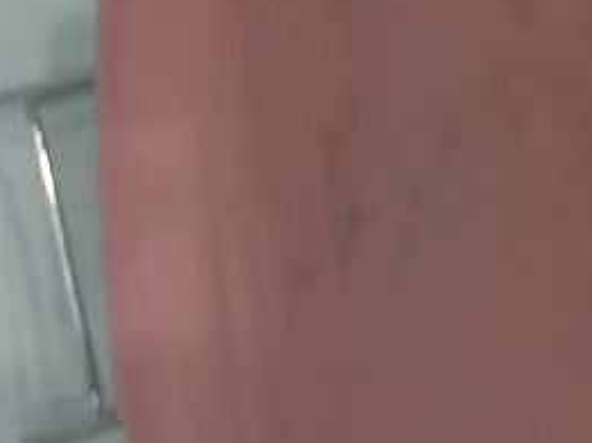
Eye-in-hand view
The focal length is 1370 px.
camera to the spot at pixel (75, 403) distance pls
Give it in centimeters. Roughly is fine.
37 centimeters
Which is closer to the camera if you compare the spot at pixel (84, 410) and the spot at pixel (455, 175)?
the spot at pixel (455, 175)
Which is the more distant of the spot at pixel (62, 414) and the spot at pixel (534, 200)?
the spot at pixel (62, 414)
